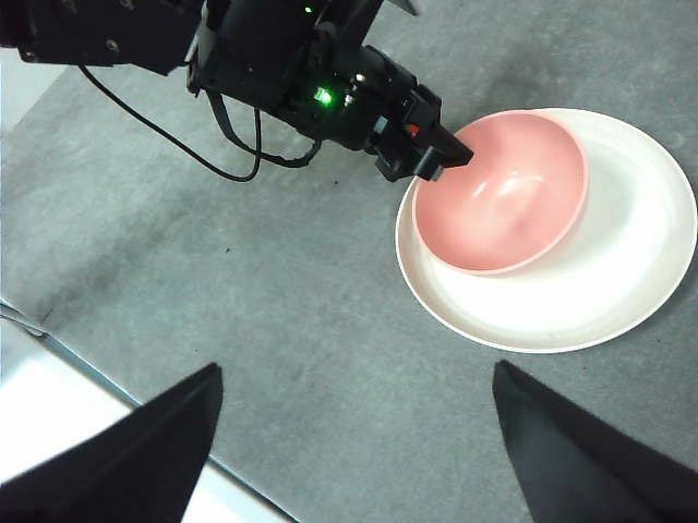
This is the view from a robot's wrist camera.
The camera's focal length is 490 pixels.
Question: How deep is the bowl at [502, 203] relative to the fingertips, in the gripper's pointing direction (m)? Tell me briefly.
Answer: 0.274 metres.

Question: State whether the plate at [610, 274] appears left or right of the gripper. Tell me briefly.
Answer: Right, I think.

Question: Relative to where the hand is now, is the bowl at [502, 203] left or right? Tell me briefly.
Answer: Going by the photo, right.

